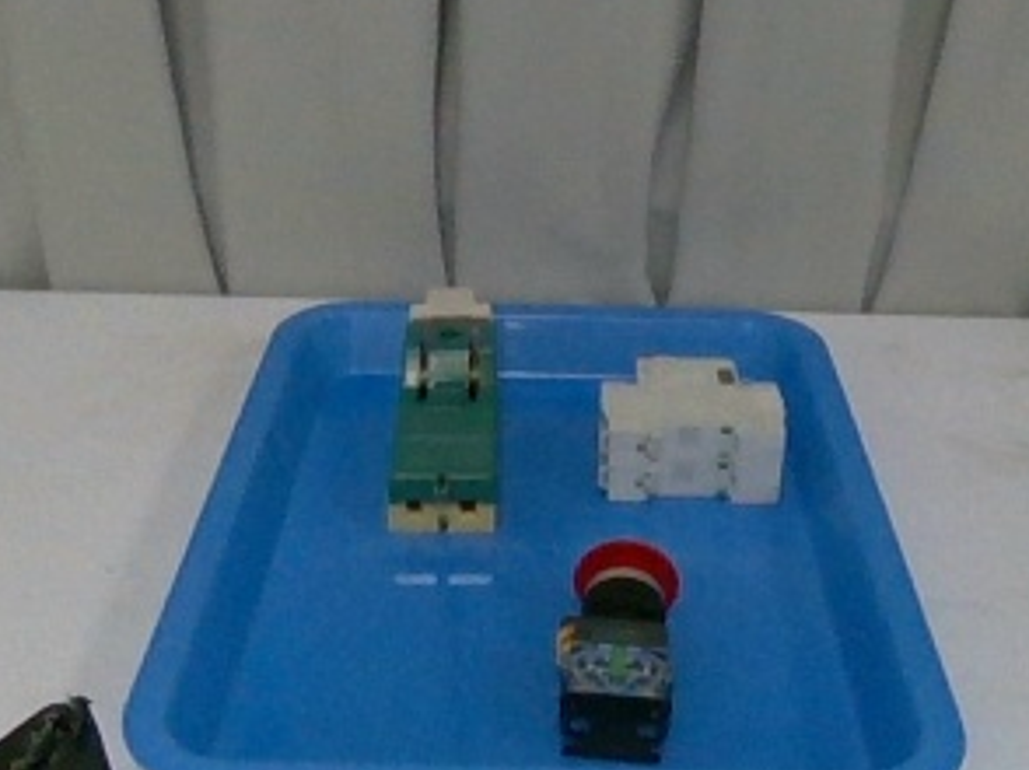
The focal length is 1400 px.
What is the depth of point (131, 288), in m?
0.738
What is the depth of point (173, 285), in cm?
73.7
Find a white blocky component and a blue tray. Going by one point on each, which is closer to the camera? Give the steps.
White blocky component: at (691, 428), depth ≈ 57.8 cm
Blue tray: at (334, 663), depth ≈ 50.3 cm
Depths: 50.3 < 57.8
Answer: blue tray
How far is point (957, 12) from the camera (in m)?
0.661
